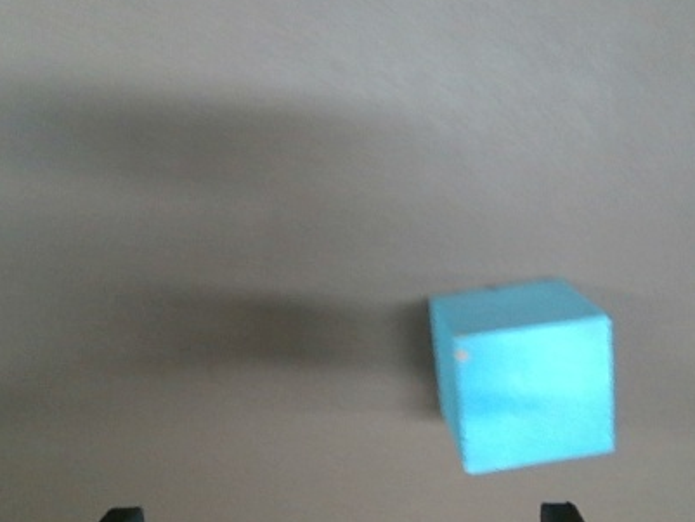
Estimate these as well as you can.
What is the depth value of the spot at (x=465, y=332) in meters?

0.256 m

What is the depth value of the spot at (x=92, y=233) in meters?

0.294 m

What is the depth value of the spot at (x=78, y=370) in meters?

0.308 m

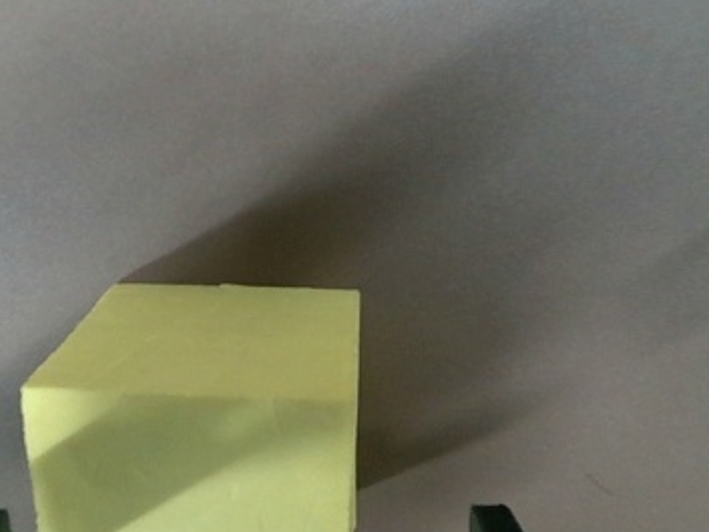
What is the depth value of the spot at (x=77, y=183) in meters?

0.188 m

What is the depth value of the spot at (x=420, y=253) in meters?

0.194 m

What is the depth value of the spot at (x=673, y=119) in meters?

0.183 m

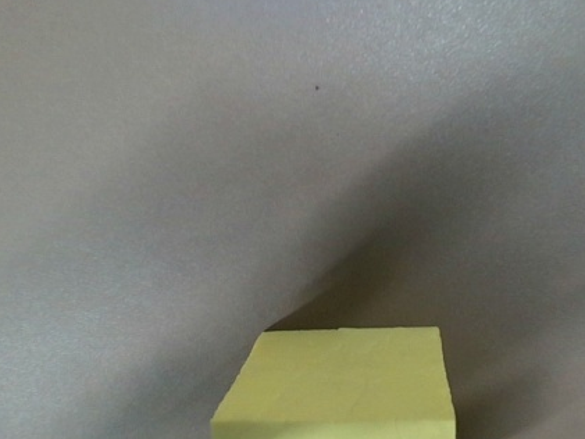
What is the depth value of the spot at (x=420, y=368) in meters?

0.156 m

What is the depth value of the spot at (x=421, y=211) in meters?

0.176 m

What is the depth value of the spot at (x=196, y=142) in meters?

0.184 m

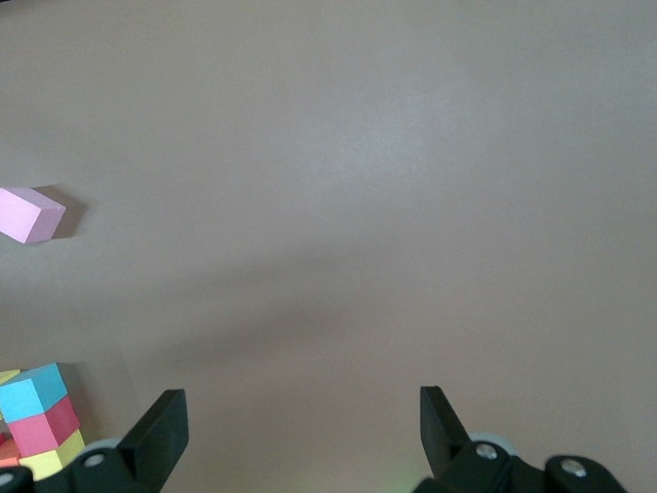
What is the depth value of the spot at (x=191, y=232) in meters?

0.634 m

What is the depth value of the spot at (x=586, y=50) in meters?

0.608 m

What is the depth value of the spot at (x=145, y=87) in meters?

0.605 m

